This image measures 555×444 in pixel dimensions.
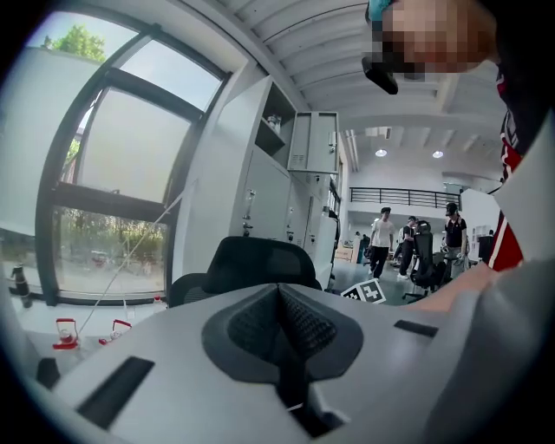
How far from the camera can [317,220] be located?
3.591 ft

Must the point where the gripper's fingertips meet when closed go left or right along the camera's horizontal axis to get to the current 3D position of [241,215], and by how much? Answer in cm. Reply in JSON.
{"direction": "left", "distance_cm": 13.7}

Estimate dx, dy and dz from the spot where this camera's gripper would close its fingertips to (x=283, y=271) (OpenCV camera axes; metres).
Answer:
(0.008, 0.123, 0.306)

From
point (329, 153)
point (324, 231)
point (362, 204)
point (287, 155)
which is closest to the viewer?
point (329, 153)

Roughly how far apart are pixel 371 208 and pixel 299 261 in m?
5.894

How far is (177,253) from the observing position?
0.732 metres

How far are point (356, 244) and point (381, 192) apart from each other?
2.565 meters

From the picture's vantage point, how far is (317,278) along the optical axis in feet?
3.546

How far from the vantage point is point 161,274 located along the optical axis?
815 mm

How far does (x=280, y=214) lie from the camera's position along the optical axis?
2.095 feet

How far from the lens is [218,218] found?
0.458 metres

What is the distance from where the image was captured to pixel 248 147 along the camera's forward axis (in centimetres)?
44.1

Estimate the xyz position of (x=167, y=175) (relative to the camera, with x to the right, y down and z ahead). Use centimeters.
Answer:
(-88.2, -34.6, 83.6)

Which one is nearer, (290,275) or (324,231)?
(290,275)

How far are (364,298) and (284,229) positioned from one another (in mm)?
483

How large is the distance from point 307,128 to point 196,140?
85.4 centimetres

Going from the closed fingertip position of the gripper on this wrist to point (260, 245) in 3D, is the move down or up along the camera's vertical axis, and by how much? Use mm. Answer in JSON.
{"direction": "down", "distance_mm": 35}

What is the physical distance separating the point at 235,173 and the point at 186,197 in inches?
21.20

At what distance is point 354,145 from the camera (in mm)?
4682

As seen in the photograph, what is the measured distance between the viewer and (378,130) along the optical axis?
396.3 cm

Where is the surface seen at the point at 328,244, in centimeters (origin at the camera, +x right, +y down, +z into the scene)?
(54.9, 28.9, 138.0)

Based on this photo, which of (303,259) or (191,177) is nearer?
(303,259)

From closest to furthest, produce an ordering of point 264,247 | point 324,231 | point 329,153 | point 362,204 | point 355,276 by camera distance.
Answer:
point 264,247
point 329,153
point 324,231
point 355,276
point 362,204

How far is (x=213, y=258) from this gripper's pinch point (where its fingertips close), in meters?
0.272

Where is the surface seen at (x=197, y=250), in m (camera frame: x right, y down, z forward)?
(-0.374, 0.145, 0.540)

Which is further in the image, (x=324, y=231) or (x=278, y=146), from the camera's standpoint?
(x=324, y=231)

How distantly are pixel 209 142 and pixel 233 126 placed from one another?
0.260 meters
